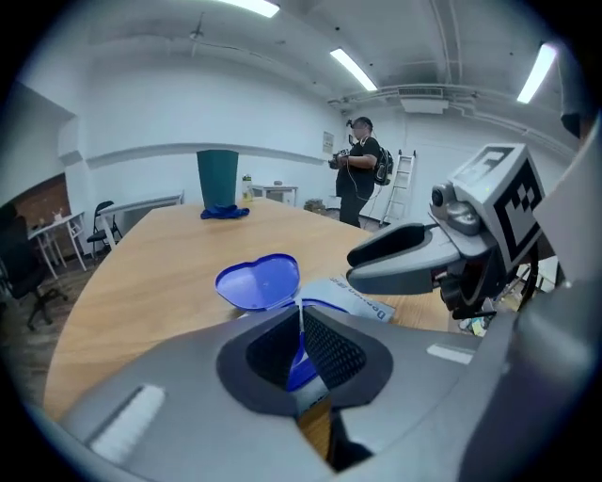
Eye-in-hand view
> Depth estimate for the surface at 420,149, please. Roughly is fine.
Around 2.3 m
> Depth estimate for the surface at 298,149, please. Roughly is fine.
Around 2.9 m
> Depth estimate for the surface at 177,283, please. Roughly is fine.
Around 0.2 m
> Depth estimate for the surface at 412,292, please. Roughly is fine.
Around 0.1 m
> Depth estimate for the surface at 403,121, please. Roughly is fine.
Around 2.4 m
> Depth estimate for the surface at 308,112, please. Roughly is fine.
Around 2.7 m
